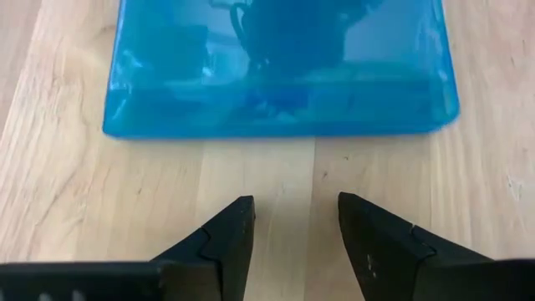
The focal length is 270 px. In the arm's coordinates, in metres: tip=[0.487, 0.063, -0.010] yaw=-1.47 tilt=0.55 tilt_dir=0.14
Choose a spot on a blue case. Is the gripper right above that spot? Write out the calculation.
Blue case: at (235, 68)
Going straight down, the gripper lands at: (294, 200)
Offset right in the picture ~ -0.023 m
Offset up in the picture ~ 0.053 m
Picture right, in the arm's axes = (cos(yaw), sin(yaw)) = (cos(-1.47), sin(-1.47)) = (0.101, -0.995)
Picture up, in the arm's axes = (-sin(yaw), cos(yaw)) = (0.995, 0.101)
Move = offset right * picture right + offset up * picture up = -0.023 * (0.101, -0.995) + 0.053 * (0.995, 0.101) = (0.050, 0.028) m
Goal = tip + move = (0.487, 0.063) + (0.050, 0.028) = (0.537, 0.091) m
Distance to move = sqrt(0.050**2 + 0.028**2) = 0.057 m
Lined up (within 0.02 m)? 0.057 >= 0.02, so no
